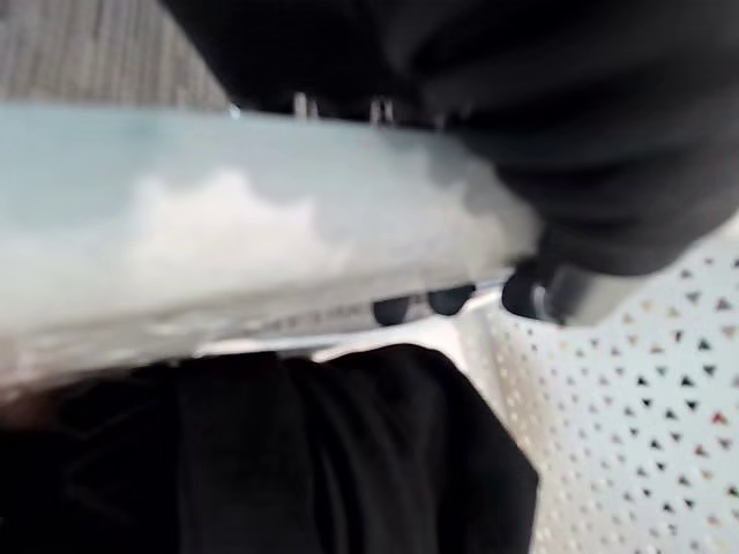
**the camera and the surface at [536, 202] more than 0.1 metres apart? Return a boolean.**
False

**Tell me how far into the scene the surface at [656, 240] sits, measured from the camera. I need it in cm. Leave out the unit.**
6.2

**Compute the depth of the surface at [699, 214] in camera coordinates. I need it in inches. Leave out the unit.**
2.2

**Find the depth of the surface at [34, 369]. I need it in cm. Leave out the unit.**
6.2

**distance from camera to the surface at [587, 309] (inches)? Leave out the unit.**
3.1

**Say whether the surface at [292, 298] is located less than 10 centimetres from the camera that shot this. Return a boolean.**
True

